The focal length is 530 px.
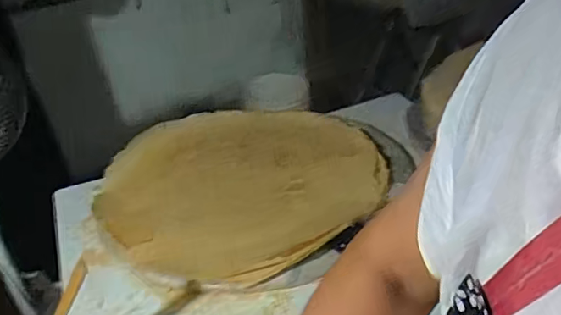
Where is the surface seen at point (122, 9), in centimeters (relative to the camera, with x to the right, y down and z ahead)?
(-63.7, -59.6, 214.7)

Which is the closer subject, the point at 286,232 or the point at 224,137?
the point at 286,232

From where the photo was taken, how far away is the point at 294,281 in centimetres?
92.0

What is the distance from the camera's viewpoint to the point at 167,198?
110.2 cm

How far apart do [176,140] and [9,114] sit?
356 millimetres

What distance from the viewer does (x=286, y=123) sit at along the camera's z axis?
133.9 centimetres

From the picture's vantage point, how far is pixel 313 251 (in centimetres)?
93.3

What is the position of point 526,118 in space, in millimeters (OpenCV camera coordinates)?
(110, -18, 237)

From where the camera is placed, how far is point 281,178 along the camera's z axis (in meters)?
1.139

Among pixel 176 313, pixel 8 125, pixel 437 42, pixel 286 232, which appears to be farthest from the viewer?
pixel 437 42

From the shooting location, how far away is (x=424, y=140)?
3.986 ft

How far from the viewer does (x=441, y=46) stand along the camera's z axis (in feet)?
8.126

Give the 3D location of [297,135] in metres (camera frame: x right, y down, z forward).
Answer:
(0.042, -0.055, 1.293)

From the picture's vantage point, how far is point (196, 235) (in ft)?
3.325

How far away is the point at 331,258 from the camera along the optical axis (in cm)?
94.0

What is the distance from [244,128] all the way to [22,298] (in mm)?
727

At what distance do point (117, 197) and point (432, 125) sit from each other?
714mm

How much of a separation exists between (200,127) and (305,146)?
0.264 meters

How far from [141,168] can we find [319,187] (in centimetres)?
39.4

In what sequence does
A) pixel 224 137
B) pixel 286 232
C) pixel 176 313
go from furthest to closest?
pixel 224 137
pixel 286 232
pixel 176 313

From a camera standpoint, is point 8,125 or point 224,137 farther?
point 224,137

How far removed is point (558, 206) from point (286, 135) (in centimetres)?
108.8

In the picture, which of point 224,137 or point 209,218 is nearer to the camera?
point 209,218
